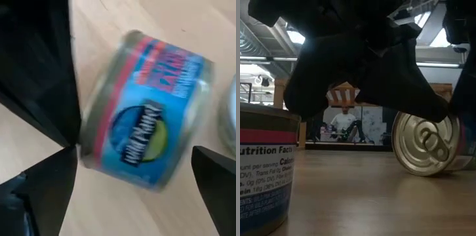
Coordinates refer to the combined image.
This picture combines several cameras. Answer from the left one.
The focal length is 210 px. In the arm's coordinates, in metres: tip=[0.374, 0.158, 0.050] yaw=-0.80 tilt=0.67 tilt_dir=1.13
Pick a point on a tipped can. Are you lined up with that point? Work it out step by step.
Tipped can: at (145, 107)
Spot straight below the gripper: (136, 153)
Error right in the image ≈ 0.009 m
Error up in the image ≈ 0.016 m
Image right, in the arm's axes = (cos(yaw), sin(yaw)) = (cos(-0.80), sin(-0.80)) = (0.697, -0.717)
Image up, in the arm's axes = (-sin(yaw), cos(yaw)) = (0.717, 0.697)
Move = error right · image right + error up · image up = 0.009 · (0.697, -0.717) + 0.016 · (0.717, 0.697) = (0.018, 0.005) m
Target = tip + move = (0.374, 0.158) + (0.018, 0.005) = (0.392, 0.163) m
Length of the move = √(0.018² + 0.005²) = 0.019 m
Lined up (within 0.02 m)? 0.019 < 0.02, so yes
